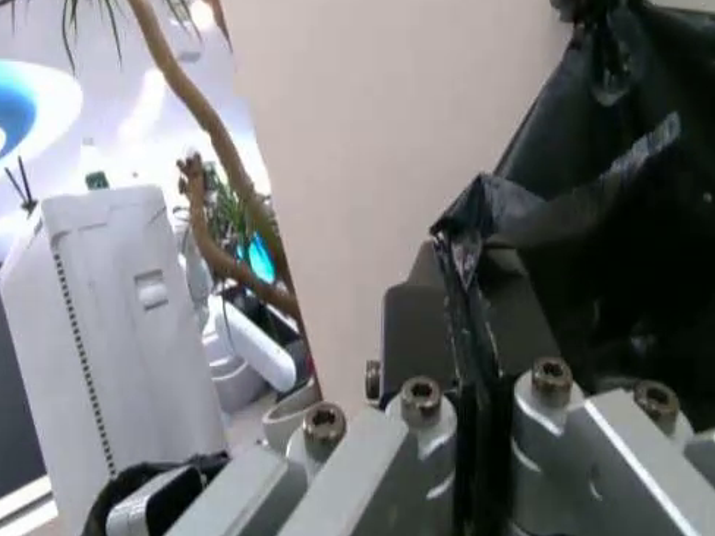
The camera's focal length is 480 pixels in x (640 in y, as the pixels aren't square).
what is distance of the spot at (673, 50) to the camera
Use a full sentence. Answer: The scene depth at the spot at (673, 50) is 397mm.
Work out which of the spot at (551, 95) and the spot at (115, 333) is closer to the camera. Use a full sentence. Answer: Between the spot at (551, 95) and the spot at (115, 333), the one more in the foreground is the spot at (551, 95).
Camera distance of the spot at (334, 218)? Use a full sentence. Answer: Looking through the camera, the spot at (334, 218) is about 745mm away.
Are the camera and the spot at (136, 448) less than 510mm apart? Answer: Nope.
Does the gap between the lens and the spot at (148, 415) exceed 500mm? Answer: Yep.
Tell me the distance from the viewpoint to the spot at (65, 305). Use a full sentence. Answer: The spot at (65, 305) has a depth from the camera of 1171mm.
